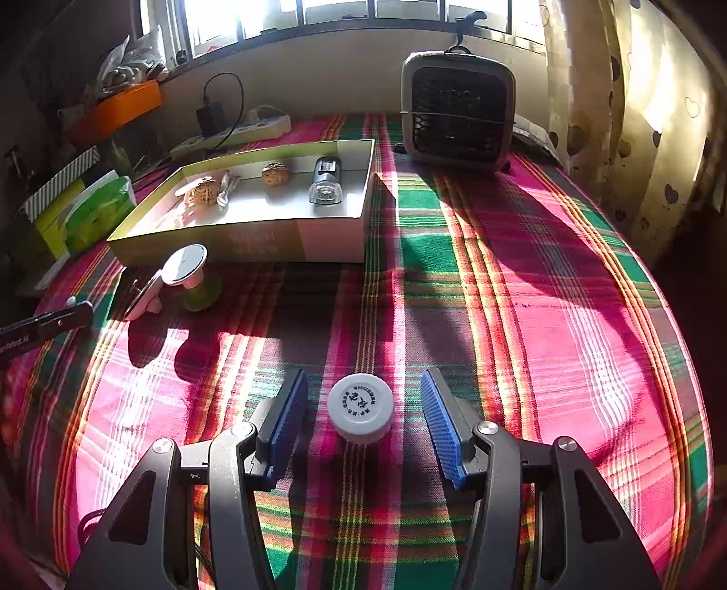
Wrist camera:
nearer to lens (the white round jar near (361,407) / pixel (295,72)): The white round jar near (361,407)
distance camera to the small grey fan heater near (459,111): 214 millimetres
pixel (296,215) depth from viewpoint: 222 millimetres
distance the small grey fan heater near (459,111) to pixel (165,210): 336 millimetres
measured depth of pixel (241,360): 140 millimetres
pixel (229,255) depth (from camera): 183 millimetres
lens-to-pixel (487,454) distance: 68 millimetres
